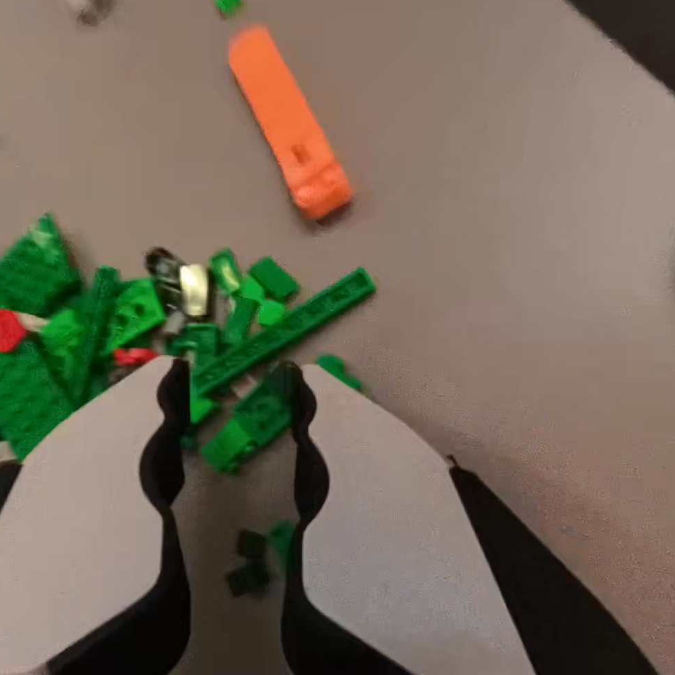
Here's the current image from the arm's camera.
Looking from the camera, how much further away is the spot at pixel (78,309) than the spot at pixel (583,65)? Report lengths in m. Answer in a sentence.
The offset in depth of the spot at pixel (78,309) relative to the spot at pixel (583,65) is 0.028 m.

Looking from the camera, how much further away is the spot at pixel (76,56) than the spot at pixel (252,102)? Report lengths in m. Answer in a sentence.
The offset in depth of the spot at pixel (76,56) relative to the spot at pixel (252,102) is 0.035 m.

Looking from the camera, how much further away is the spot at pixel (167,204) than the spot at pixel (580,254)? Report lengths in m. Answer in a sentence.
The offset in depth of the spot at pixel (167,204) relative to the spot at pixel (580,254) is 0.039 m.

